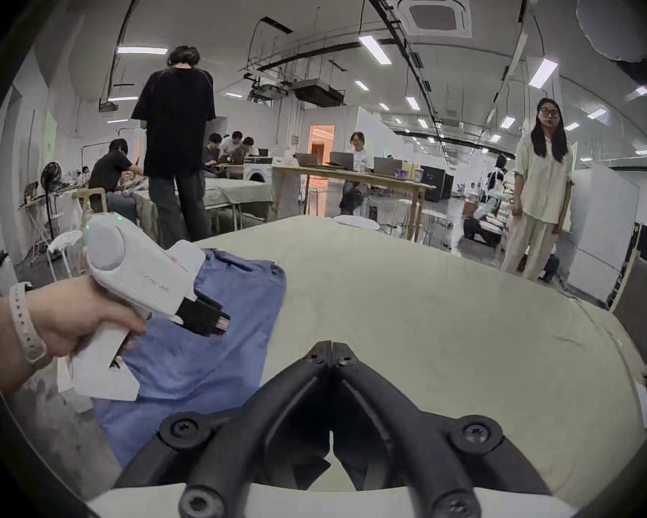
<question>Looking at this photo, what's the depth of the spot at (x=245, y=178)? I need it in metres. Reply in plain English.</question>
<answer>About 2.62 m.</answer>
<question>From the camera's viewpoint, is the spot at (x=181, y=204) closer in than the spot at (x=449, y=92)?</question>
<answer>yes</answer>
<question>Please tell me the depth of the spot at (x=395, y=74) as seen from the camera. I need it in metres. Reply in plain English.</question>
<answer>Somewhere near 4.64 m.</answer>
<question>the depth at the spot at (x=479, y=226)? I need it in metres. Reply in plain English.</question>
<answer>2.76 m or so.</answer>
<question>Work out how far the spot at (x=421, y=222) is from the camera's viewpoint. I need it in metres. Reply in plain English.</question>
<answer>The camera is 2.16 m from the spot at (x=421, y=222).</answer>
